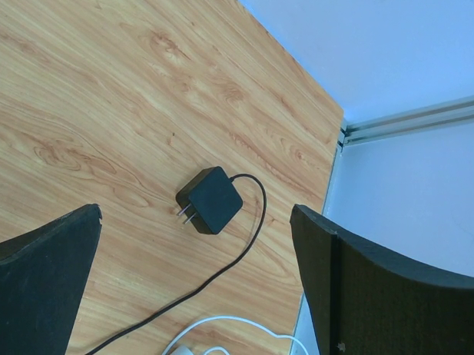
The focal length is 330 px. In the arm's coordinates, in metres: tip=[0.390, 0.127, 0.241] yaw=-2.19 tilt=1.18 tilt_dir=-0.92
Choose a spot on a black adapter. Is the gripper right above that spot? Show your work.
Black adapter: at (210, 199)
Where the gripper would land: (69, 226)
Gap right in the picture ≈ 0.147 m
Gap up in the picture ≈ 0.036 m
Picture right, in the arm's axes = (cos(yaw), sin(yaw)) = (cos(-2.19), sin(-2.19)) = (-0.580, -0.814)
Picture up, in the arm's axes = (-sin(yaw), cos(yaw)) = (0.814, -0.580)
Move = gap right × picture right + gap up × picture up = 0.147 × (-0.580, -0.814) + 0.036 × (0.814, -0.580) = (-0.056, -0.141) m
Target = tip + move = (0.390, 0.127) + (-0.056, -0.141) = (0.334, -0.014) m
Distance to move = √((-0.056)² + (-0.141)²) = 0.152 m
Lined up (within 0.02 m)? 0.152 ≥ 0.02, so no
